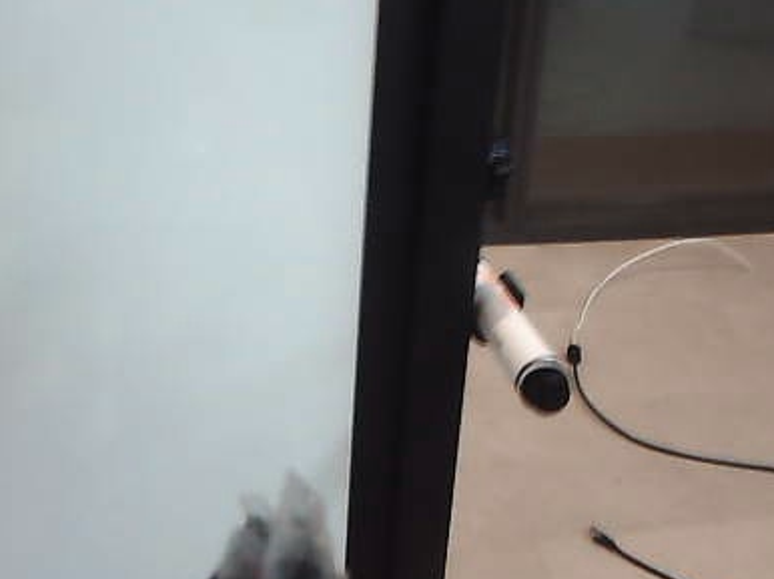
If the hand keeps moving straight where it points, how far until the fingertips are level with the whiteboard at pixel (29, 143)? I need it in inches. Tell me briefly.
6.7 inches or so.
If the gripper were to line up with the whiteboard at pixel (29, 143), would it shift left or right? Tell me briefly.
Pretty sure it's left.
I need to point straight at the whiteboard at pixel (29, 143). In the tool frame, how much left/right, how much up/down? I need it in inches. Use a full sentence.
The gripper should go 3.6 inches to the left and 1.9 inches down.
